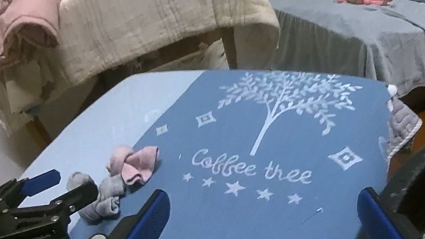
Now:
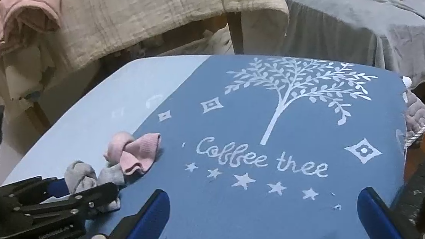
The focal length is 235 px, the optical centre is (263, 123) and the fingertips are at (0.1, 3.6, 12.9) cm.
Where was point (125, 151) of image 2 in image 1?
[126, 163]
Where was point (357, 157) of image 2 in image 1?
[339, 164]
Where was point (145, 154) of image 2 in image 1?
[144, 166]
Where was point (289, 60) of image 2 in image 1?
[278, 74]
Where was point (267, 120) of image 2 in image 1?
[256, 132]
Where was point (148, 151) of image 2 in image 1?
[148, 163]
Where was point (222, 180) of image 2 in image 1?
[215, 188]
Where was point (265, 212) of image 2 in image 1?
[254, 217]
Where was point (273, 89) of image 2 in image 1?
[262, 103]
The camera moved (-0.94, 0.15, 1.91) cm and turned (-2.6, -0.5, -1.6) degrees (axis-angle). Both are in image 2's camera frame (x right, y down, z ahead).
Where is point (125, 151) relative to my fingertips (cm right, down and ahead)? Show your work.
In image 1: (126, 163)
Lens distortion: too large to triangulate
Depth by eye ≈ 20.6 cm
Right of the camera ≈ -13.8 cm
Down from the camera ≈ 2.9 cm
Offset = (right, down, depth) - fingertips = (-13.8, 2.9, 20.6) - (0.1, 3.6, 12.9) = (-13.9, -0.7, 7.7) cm
Would closing now pinch that exact spot? no
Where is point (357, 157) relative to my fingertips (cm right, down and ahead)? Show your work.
In image 1: (339, 164)
Lens distortion: too large to triangulate
Depth by eye ≈ 19.3 cm
Right of the camera ≈ 8.2 cm
Down from the camera ≈ 3.0 cm
Offset = (right, down, depth) - fingertips = (8.2, 3.0, 19.3) - (0.1, 3.6, 12.9) = (8.1, -0.6, 6.4) cm
Would closing now pinch that exact spot? no
